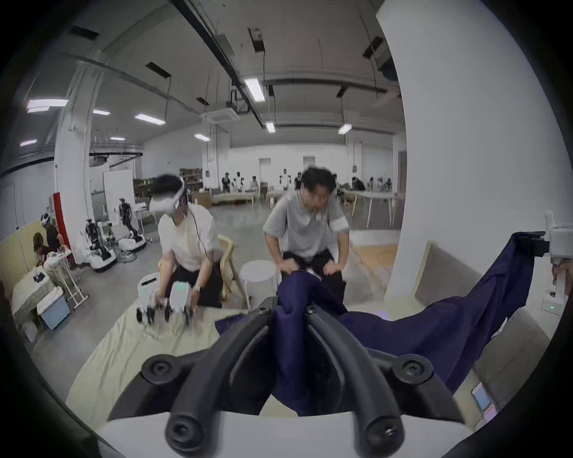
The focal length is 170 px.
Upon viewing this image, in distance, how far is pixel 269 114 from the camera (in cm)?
708.3

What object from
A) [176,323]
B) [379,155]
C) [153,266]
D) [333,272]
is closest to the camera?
[176,323]

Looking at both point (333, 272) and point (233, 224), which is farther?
point (233, 224)

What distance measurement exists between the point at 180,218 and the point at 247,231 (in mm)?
3274

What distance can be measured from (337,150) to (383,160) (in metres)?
2.252

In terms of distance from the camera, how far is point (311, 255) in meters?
1.264

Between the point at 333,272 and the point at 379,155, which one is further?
the point at 379,155

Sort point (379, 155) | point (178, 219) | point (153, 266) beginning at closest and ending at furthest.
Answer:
point (178, 219), point (153, 266), point (379, 155)

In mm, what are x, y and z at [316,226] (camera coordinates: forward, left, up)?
(1172, -206, 20)

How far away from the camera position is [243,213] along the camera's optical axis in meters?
6.030

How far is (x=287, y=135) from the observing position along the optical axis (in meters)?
7.097

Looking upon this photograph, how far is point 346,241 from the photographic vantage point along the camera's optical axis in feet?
3.702

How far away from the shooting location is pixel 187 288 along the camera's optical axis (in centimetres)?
71.9

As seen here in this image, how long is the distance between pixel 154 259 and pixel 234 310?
2.660 metres

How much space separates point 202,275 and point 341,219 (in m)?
0.973

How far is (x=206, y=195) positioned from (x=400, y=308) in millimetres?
7506

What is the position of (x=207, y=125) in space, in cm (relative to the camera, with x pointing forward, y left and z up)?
(684.9, 395.1, 516.8)

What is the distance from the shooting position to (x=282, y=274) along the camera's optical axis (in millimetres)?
1154

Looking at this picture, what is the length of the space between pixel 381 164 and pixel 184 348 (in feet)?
28.845

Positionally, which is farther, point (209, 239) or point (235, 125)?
point (235, 125)

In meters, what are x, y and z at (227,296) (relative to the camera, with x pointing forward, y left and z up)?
(1.074, 0.413, -0.467)

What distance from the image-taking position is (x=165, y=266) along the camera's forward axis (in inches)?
37.42

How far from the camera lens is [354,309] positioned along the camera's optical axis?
851mm
